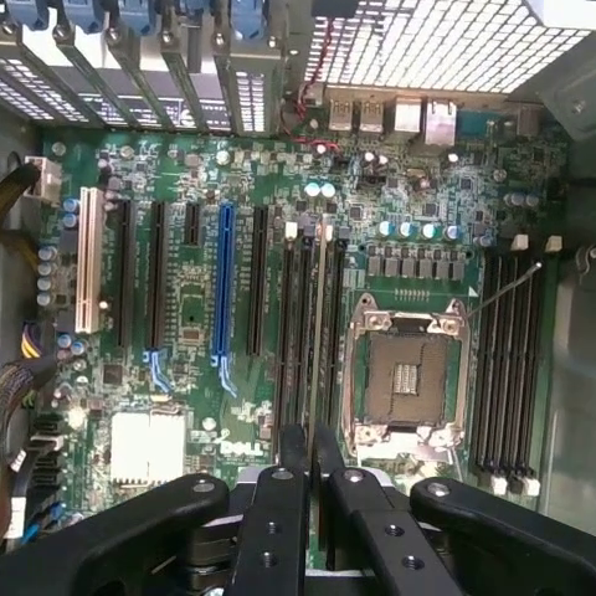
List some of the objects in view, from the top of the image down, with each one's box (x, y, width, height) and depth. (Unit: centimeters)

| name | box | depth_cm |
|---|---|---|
| green motherboard | [40, 112, 527, 403] | 30.0 |
| black cable bundle | [5, 440, 51, 113] | 28.2 |

